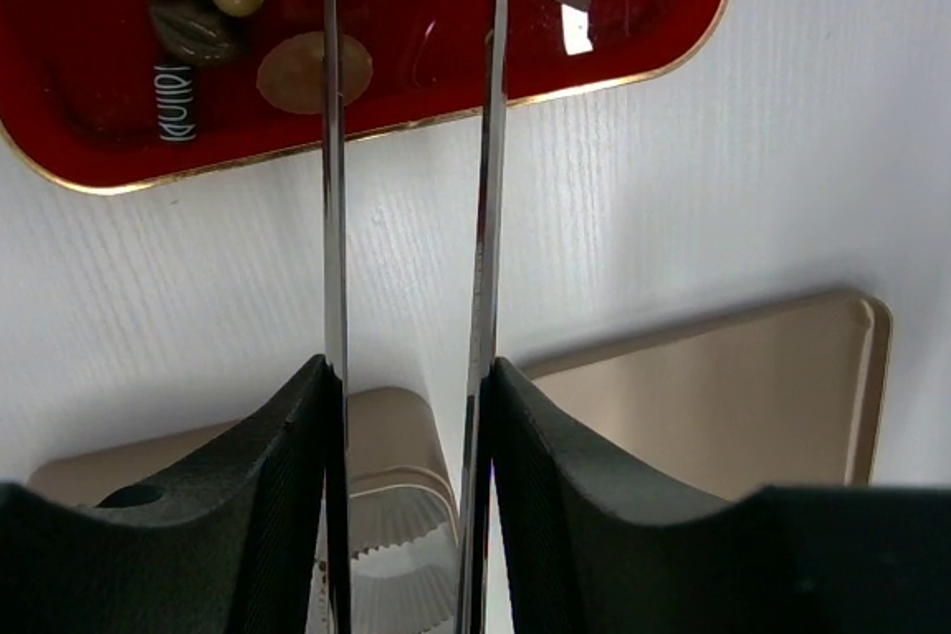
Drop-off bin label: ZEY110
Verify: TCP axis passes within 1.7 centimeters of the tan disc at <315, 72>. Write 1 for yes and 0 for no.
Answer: 0
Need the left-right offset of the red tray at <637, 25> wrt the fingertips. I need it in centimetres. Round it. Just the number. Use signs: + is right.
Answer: +8
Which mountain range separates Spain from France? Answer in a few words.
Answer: The Pyrenees
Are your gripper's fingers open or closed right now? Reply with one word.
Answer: Open
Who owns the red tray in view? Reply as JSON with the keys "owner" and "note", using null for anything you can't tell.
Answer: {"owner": null, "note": "The photo doesn't show who owns it."}
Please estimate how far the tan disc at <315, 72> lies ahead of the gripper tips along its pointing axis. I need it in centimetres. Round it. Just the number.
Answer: 11
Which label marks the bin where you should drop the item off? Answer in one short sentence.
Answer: The drop-off bin is labelled ZEY110.
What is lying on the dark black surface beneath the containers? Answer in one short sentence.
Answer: The surface beneath the containers is white with a faint grain, not black.
